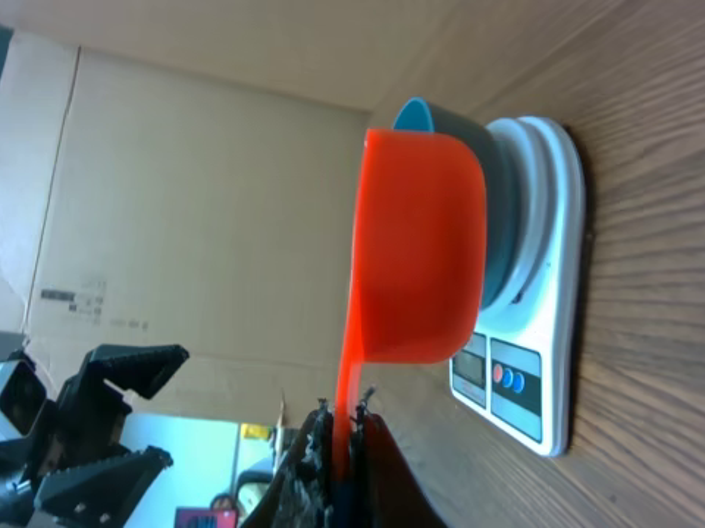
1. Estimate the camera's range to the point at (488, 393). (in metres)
About 0.350m.
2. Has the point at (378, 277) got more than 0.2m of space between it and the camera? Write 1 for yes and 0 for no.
0
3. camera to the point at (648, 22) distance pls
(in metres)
About 0.259m.
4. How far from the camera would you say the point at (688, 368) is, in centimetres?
About 20.9cm.
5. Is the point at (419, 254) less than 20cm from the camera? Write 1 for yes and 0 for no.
1
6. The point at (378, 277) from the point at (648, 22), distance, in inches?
About 10.4in.
